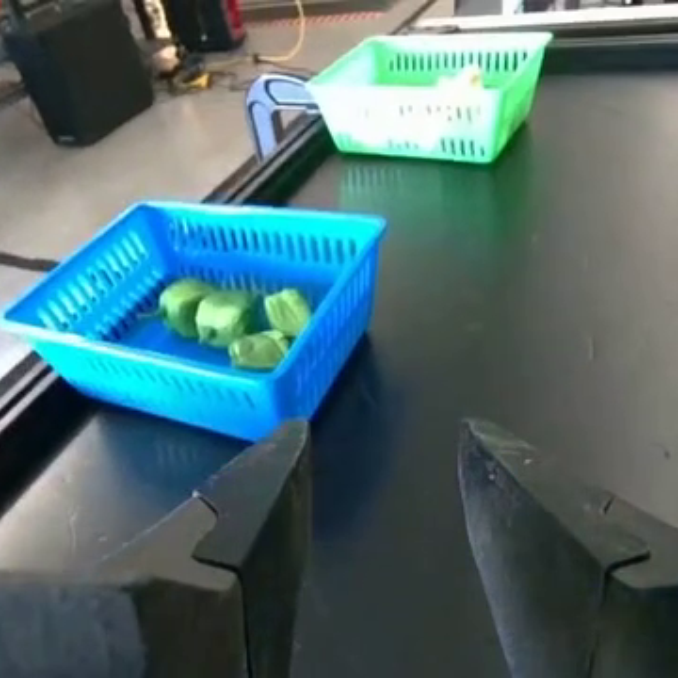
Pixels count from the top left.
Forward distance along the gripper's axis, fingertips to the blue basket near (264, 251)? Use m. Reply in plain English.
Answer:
The approach-axis offset between the TCP and the blue basket near (264, 251) is 0.222 m.
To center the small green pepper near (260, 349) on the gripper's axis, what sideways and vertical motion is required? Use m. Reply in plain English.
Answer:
To center the small green pepper near (260, 349) on the tool axis, the gripper moves 0.045 m left and 0.041 m down.
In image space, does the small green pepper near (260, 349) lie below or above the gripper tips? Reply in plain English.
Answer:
In the picture, the small green pepper near (260, 349) is above the gripper tips.
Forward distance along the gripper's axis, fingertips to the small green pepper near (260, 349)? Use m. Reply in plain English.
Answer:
The approach-axis offset between the TCP and the small green pepper near (260, 349) is 0.162 m.
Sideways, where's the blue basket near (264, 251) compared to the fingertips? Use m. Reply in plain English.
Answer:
The lateral offset of the blue basket near (264, 251) from the gripper fingertips is 0.049 m left.
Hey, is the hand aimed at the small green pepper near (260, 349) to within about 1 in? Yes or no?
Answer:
no
